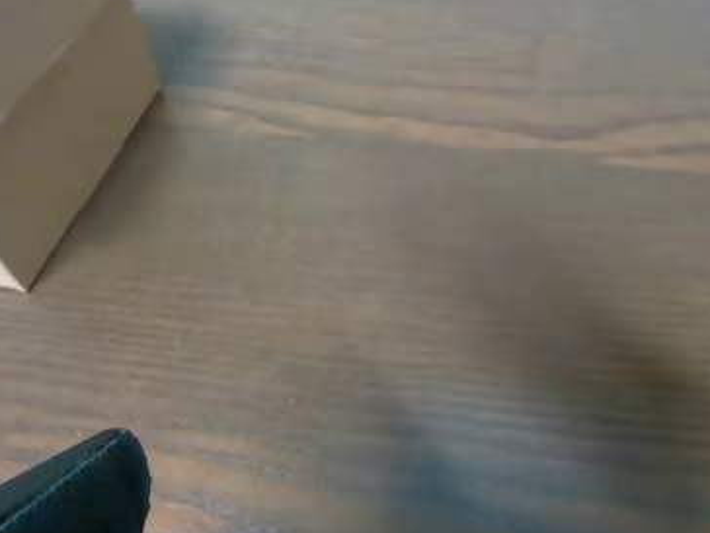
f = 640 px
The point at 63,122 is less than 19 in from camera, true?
Yes.
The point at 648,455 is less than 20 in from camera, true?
Yes.
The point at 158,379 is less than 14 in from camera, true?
Yes.
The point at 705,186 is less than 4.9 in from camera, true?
No.
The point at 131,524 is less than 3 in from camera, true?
No.
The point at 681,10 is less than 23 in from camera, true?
Yes.
